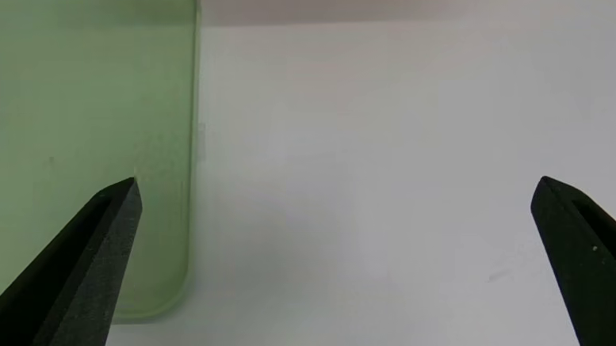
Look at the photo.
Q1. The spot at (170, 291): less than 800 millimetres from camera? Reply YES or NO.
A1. YES

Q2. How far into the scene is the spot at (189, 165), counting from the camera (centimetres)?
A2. 36.8

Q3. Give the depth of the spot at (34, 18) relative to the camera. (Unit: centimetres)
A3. 41.3

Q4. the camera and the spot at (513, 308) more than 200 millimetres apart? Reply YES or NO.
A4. YES

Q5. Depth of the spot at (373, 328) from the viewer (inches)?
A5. 12.9

